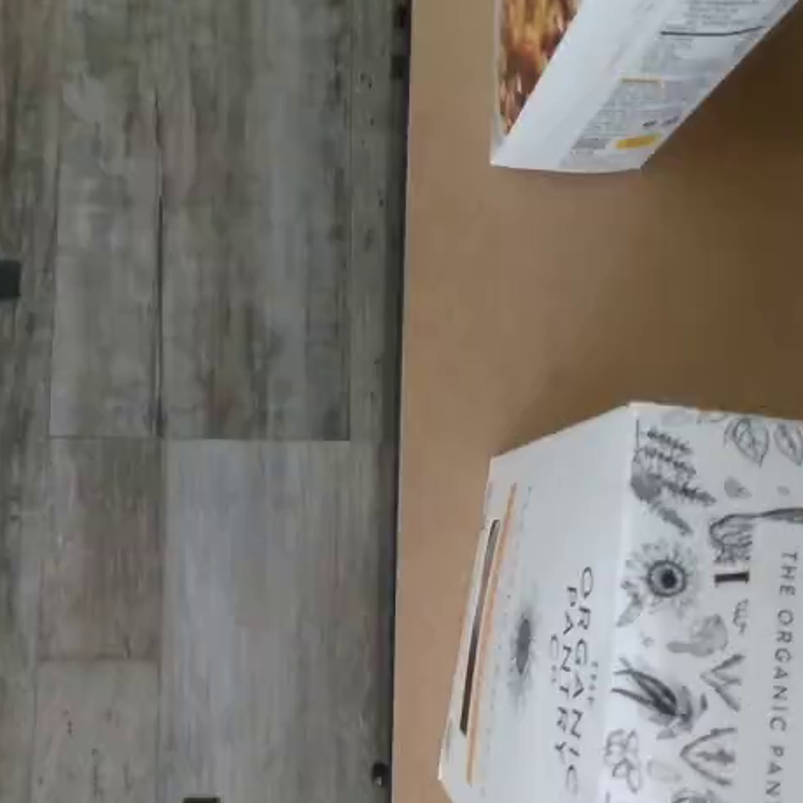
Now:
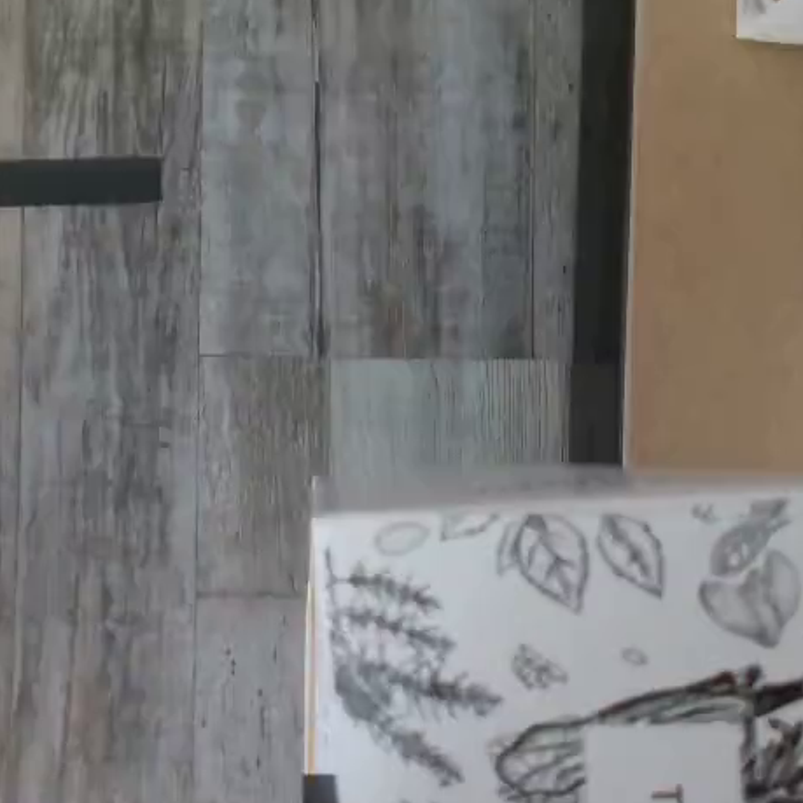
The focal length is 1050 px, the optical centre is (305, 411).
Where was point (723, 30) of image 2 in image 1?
[478, 157]
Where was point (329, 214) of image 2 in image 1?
[169, 311]
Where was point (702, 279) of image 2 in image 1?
[462, 368]
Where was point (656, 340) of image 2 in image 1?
[424, 421]
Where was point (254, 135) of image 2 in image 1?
[103, 243]
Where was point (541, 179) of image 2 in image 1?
[357, 282]
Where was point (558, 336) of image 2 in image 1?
[373, 421]
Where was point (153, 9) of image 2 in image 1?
[16, 134]
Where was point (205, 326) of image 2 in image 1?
[55, 410]
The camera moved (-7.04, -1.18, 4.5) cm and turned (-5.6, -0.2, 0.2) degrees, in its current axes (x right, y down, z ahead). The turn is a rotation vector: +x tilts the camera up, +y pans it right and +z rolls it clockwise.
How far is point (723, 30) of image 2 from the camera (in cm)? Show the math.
Match in image 1: (478, 157)
Lens distortion: small
With the camera's turn undone = (478, 157) rotated by (5.6, 0.2, -0.2) degrees = (486, 45)
Shift in x = 486 − 723 = -237 px
Pixels from centre = 486 − 305 = 181 px
Depth = (focal length × move right − pixels from centre × move ahead) / shift = (1050 × (-7.04) − 181 × 4.5) / (-237) = (-7392 − 814.5) / (-237) = -8206.5 / (-237) = 34.6 cm
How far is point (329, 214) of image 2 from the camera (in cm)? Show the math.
Match in image 1: (169, 311)
Lens distortion: small
With the camera's turn undone = (169, 311) rotated by (5.6, 0.2, -0.2) degrees = (170, 207)
Shift in x = 170 − 329 = -159 px
Pixels from centre = 170 − 305 = -135 px
Depth = (focal length × move right − pixels from centre × move ahead) / shift = (1050 × (-7.04) − (-135) × 4.5) / (-159) = (-7392 − (-607.5)) / (-159) = -6784.5 / (-159) = 42.7 cm
